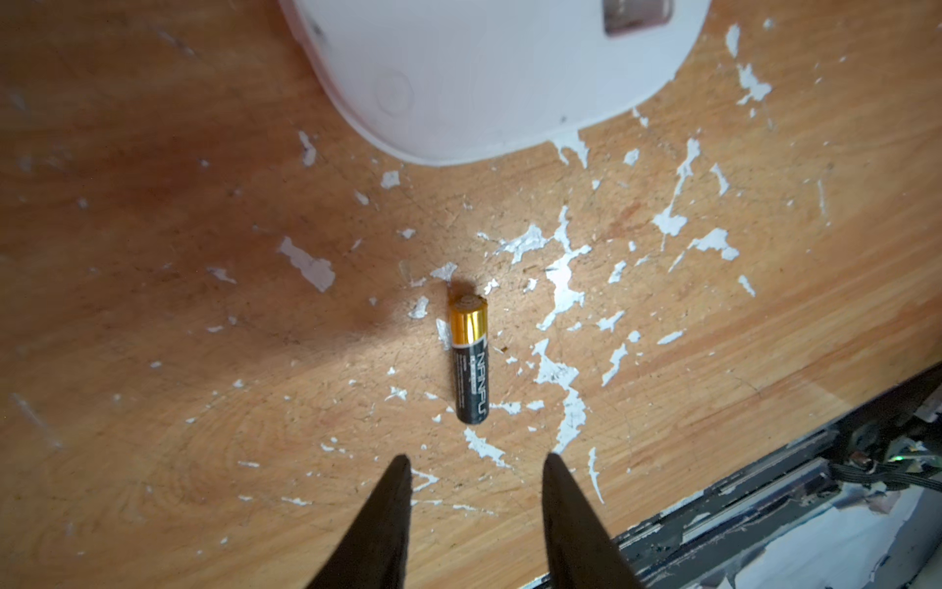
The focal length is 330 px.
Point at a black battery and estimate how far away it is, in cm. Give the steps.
Pixel: (471, 367)
Edges: (467, 293), (469, 425)
Apparent size = sqrt((469 - 467)**2 + (425 - 293)**2) = 132 px
Real size ~ 5.0 cm
Distance from the camera = focal length * real size / apparent size = 330 * 5.0 / 132 = 12.5 cm
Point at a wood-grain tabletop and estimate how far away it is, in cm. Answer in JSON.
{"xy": [152, 255], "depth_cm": 9.3}
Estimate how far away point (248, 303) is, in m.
0.104
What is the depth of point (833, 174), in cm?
15.7
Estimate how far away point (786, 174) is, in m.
0.148
